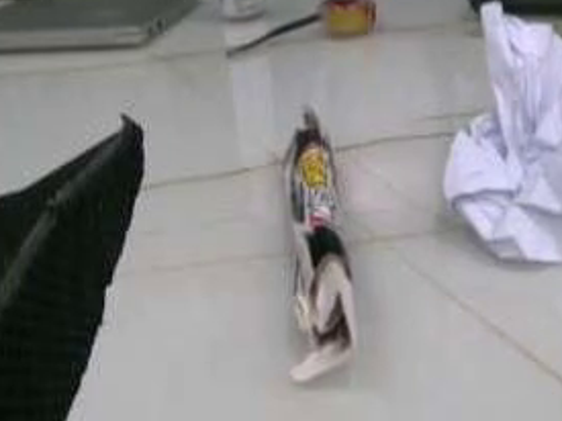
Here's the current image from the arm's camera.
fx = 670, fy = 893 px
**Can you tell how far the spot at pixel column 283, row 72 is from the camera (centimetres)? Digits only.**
67.1

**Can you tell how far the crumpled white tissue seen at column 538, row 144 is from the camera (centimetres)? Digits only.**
41.3

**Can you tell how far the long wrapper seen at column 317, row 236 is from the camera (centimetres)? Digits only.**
35.0

